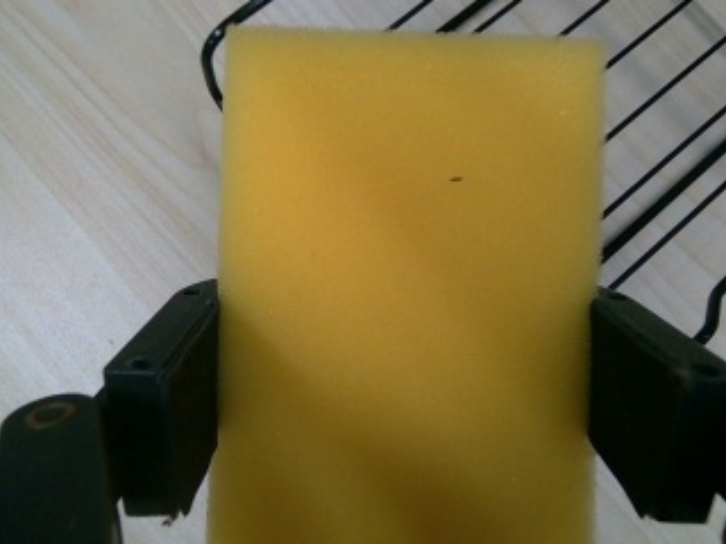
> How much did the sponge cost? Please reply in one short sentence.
I can't tell its price from the photo.
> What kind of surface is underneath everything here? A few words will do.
A pale wood-grain surface
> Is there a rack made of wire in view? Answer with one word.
Yes
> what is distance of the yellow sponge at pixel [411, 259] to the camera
The image puts the yellow sponge at pixel [411, 259] at a depth of 74 millimetres.
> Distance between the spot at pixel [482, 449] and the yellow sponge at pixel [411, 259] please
The 3D distance between the spot at pixel [482, 449] and the yellow sponge at pixel [411, 259] comes to 31 millimetres.
